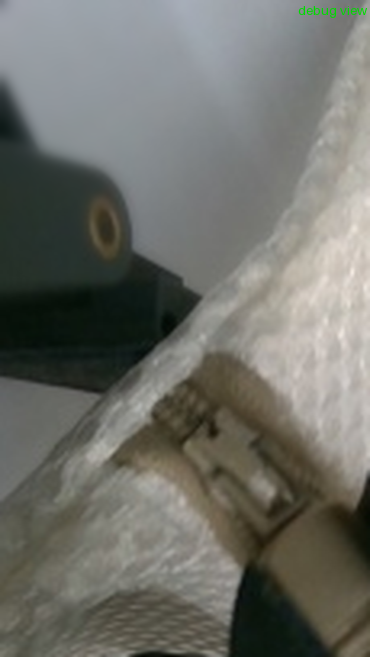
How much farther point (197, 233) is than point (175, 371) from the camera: 6 cm.
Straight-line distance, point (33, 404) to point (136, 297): 6 cm.
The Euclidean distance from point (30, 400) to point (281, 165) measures 6 cm.
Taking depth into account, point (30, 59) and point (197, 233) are 3 cm apart.
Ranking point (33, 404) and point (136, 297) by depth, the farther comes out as point (33, 404).
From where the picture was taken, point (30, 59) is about 10 cm away.
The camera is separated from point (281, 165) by 12 cm.
